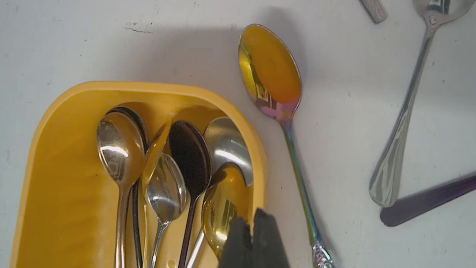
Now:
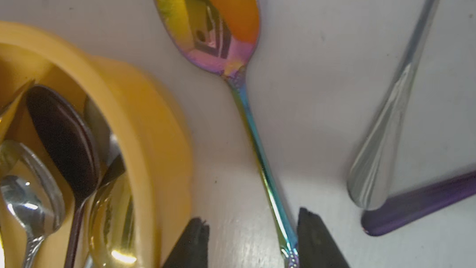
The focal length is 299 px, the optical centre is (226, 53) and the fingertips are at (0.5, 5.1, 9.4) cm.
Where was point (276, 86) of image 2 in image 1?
[317, 125]
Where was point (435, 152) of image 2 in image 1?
[428, 169]
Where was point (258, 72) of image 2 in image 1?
[305, 116]
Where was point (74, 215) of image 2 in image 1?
[190, 207]
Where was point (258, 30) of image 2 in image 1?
[301, 93]
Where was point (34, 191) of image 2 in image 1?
[167, 189]
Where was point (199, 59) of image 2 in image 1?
[264, 109]
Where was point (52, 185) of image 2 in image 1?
[180, 185]
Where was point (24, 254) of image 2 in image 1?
[155, 234]
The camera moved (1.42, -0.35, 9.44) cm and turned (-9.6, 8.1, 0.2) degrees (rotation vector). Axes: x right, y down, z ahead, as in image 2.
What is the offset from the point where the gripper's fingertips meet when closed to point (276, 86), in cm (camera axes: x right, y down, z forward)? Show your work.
Same point in image 1: (317, 125)
Lens distortion: small, but non-square pixels can throw off triangulation
Estimated depth ≈ 13.5 cm
Right of the camera = (x - centre x) · depth / focal length = (276 - 226) · 13.5 / 299 = 2.3 cm
Down from the camera = (y - centre y) · depth / focal length = (86 - 53) · 13.5 / 299 = 1.5 cm
From the fingertips = (right, down, depth) - fingertips = (2.3, 1.5, 13.5) - (0.5, 5.1, 9.4) = (1.8, -3.6, 4.1) cm
Is that point where the fingertips would close? no
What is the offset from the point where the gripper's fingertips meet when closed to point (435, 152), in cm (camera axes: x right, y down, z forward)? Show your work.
Same point in image 1: (428, 169)
Lens distortion: small
Corrected for the turn = (428, 169) rotated by (9.6, -8.1, -0.2) degrees = (364, 107)
Parallax in x = 364 - 435 = -71 px
Pixels from centre = 364 - 226 = 138 px
Depth = (focal length · move right - pixels from centre · move ahead) / parallax = (299 · 1.42 - 138 · 9.44) / (-71) = (424.58 - 1302.72) / (-71) = -878.14 / (-71) = 12.4 cm
Right of the camera ≈ 8.7 cm
Down from the camera ≈ 3.8 cm
From the fingertips = (right, down, depth) - fingertips = (8.7, 3.8, 12.4) - (0.5, 5.1, 9.4) = (8.2, -1.3, 3.0) cm
Is that point where the fingertips would close? no
